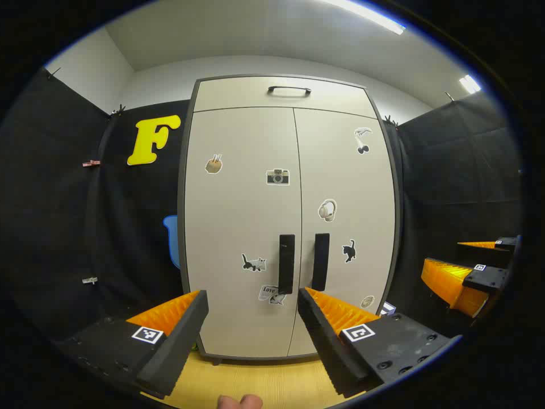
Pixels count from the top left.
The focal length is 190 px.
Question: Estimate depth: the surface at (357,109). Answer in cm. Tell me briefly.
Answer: The surface at (357,109) is at a depth of 42 centimetres.

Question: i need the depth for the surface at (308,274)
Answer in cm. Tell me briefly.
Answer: The surface at (308,274) is at a depth of 38 centimetres.

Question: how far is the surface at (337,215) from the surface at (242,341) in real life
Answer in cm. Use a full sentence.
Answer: A straight line from the surface at (242,341) to the surface at (337,215) would be 46 centimetres long.

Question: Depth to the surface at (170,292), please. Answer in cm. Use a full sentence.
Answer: Judging by eye, the surface at (170,292) is 72 centimetres from the camera.

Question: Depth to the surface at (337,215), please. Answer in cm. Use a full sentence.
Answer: Looking through the camera, the surface at (337,215) is about 39 centimetres away.

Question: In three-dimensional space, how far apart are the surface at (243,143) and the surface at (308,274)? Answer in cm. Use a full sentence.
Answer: As the crow flies, the surface at (243,143) to the surface at (308,274) is 37 centimetres.

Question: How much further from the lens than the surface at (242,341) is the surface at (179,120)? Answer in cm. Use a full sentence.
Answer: The difference in camera distance, the surface at (179,120) minus the surface at (242,341), is 40 centimetres.

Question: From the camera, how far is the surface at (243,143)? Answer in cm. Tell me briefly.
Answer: The surface at (243,143) sits 39 centimetres from the camera.

